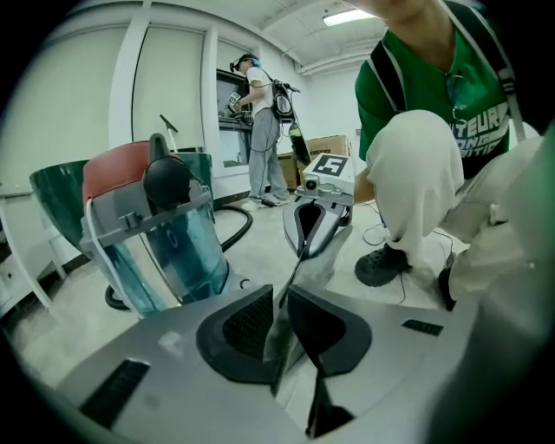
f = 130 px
Give the depth of the spot at pixel (x=219, y=145) relative to the camera.
Options: 891 millimeters | 3525 millimeters | 1409 millimeters | 2228 millimeters
Answer: 1409 millimeters
Which is closest to the camera between the spot at pixel (x=237, y=218) and the spot at pixel (x=203, y=284)?
Options: the spot at pixel (x=203, y=284) | the spot at pixel (x=237, y=218)
Answer: the spot at pixel (x=203, y=284)
Tell me how far it is between the spot at pixel (x=382, y=242) and the spot at pixel (x=237, y=218).
Options: 2142 millimeters | 1018 millimeters | 4503 millimeters
Answer: 1018 millimeters
i need the depth for the spot at pixel (x=382, y=242)
Options: 381 millimeters | 548 millimeters
Answer: 548 millimeters
What's the distance to the spot at pixel (x=254, y=215) from the camera position?
Options: 3937 millimeters | 2058 millimeters | 1076 millimeters
Answer: 1076 millimeters
Is distance camera to the spot at pixel (x=310, y=146) smaller than 700 millimeters?
Options: No | Yes
Answer: No
